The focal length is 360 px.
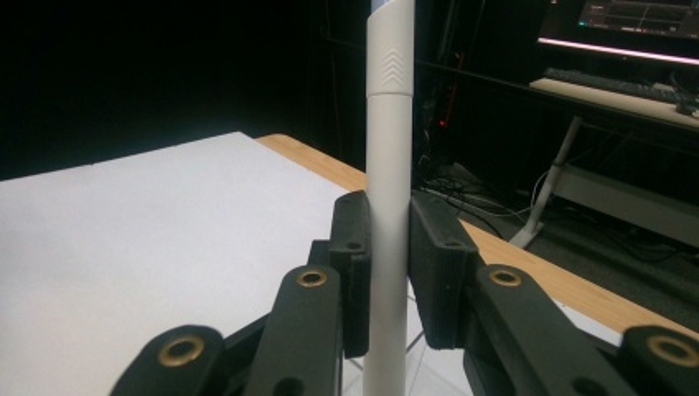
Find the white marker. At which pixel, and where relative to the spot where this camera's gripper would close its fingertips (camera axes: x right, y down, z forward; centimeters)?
(388,205), offset (0.0, -0.5, -2.9)

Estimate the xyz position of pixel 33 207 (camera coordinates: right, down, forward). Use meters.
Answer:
(-0.373, 0.011, 0.421)

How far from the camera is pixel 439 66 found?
46.53 inches

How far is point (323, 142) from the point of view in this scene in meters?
1.666

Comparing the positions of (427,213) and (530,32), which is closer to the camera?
(427,213)

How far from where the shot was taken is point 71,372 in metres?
0.258

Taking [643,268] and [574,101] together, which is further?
[643,268]

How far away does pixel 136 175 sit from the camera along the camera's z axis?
1.682 ft

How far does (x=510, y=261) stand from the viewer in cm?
45.9

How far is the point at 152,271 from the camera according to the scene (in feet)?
1.162

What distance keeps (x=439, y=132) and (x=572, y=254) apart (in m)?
0.958

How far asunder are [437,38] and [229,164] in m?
1.653

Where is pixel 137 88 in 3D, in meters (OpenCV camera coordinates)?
(-0.562, -0.291, 0.947)

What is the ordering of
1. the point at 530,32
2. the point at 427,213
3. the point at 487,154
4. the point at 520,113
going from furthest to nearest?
the point at 487,154, the point at 520,113, the point at 530,32, the point at 427,213

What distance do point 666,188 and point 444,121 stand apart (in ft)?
3.556

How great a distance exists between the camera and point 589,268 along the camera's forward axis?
1579mm

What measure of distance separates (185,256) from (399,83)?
1.189 feet

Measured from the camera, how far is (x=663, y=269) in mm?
1638
